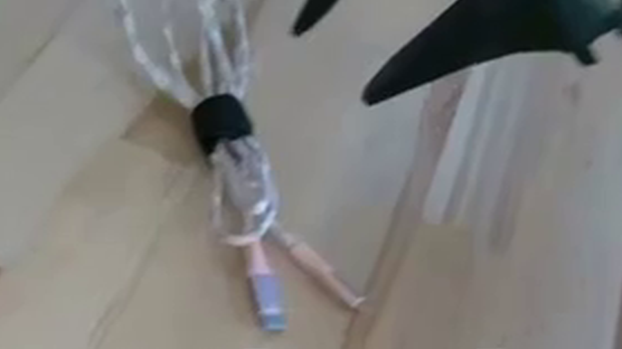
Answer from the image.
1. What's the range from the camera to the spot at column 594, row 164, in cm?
32.9 cm
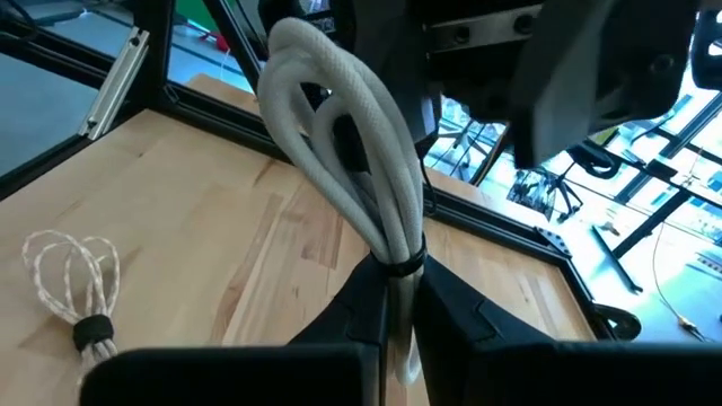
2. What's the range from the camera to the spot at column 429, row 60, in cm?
13.2 cm
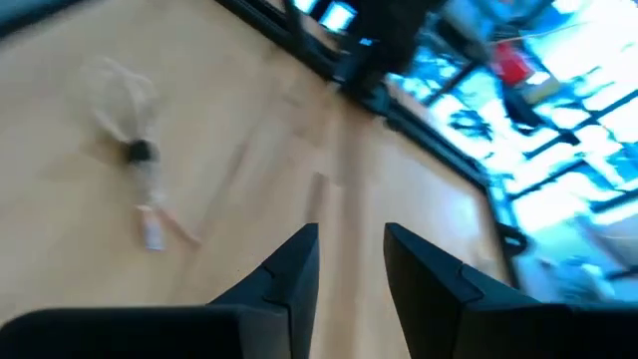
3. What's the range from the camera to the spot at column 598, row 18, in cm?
285.4 cm
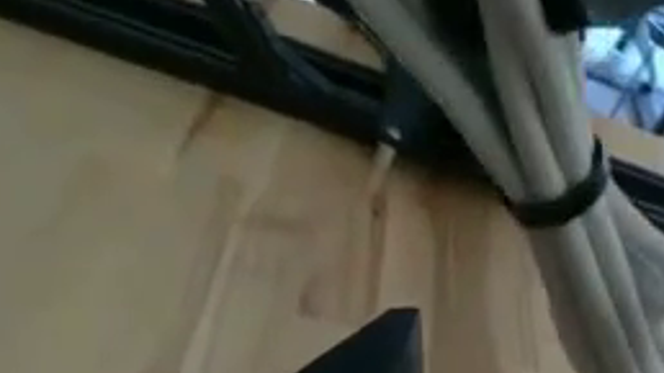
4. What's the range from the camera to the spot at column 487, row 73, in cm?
8.8 cm
